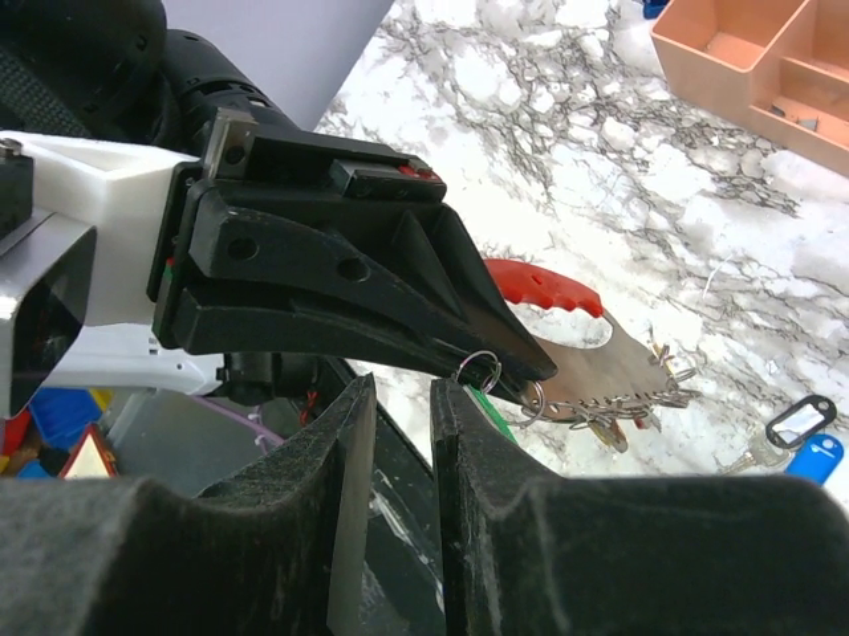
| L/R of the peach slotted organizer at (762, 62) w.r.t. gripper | right |
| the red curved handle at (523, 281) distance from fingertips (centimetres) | 11.6 |
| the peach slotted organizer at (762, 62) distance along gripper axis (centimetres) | 27.1 |
